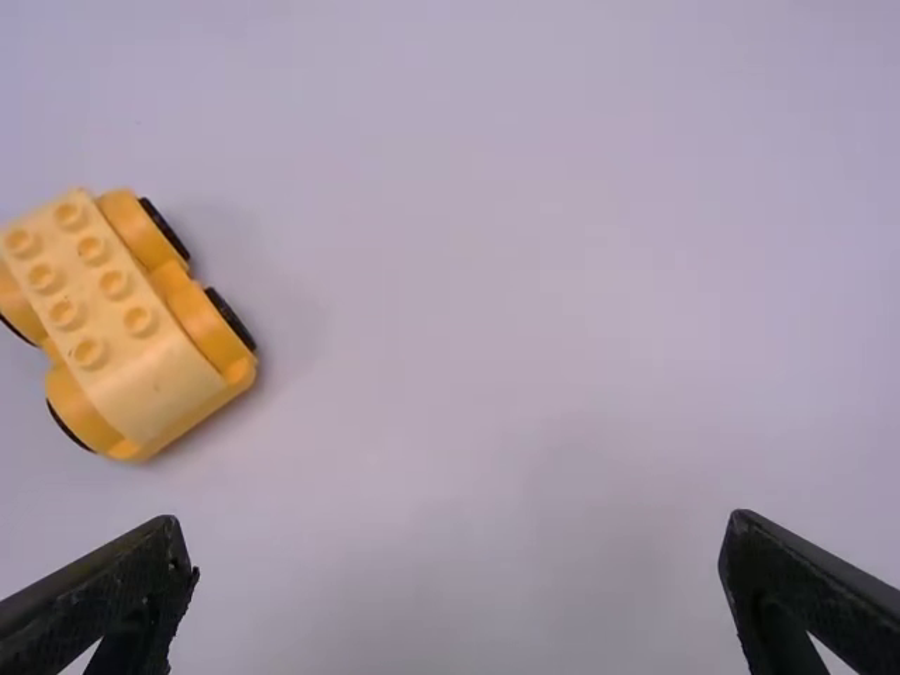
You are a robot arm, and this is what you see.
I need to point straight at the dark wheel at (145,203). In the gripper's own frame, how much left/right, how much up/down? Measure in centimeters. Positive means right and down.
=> -10.8, -3.4
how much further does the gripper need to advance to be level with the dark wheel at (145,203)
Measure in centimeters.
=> 12.2
